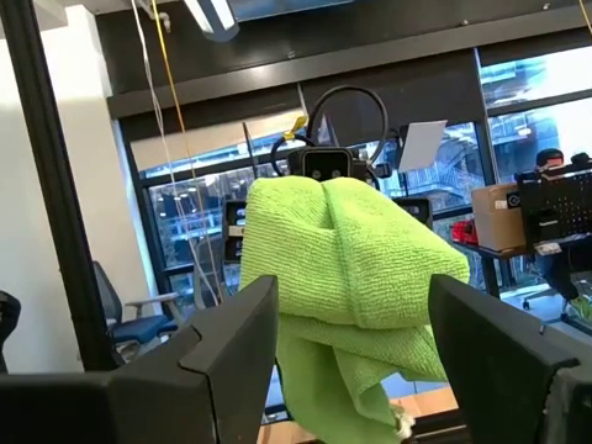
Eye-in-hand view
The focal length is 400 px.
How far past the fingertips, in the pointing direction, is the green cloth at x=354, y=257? 62 millimeters
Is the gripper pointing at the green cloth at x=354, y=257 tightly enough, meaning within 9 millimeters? no
